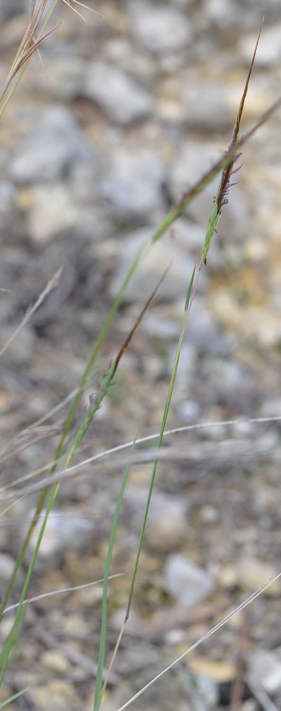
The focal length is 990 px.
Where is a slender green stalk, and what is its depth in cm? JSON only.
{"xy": [159, 440], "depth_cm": 38.9}
